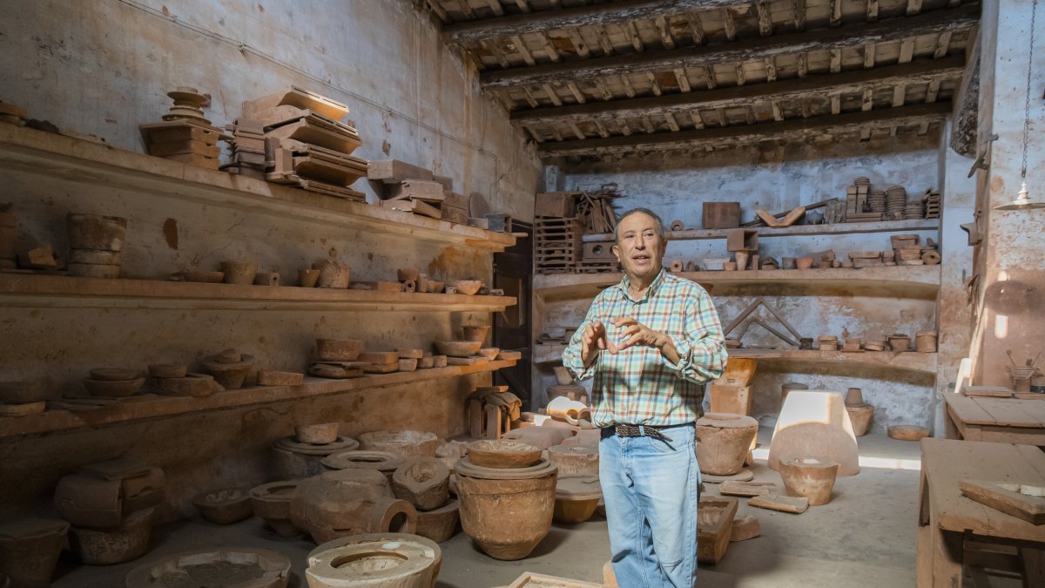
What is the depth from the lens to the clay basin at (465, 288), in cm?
753.5
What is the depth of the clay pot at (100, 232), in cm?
418.8
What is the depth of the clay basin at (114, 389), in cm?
430.1
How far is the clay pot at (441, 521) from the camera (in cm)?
476.2
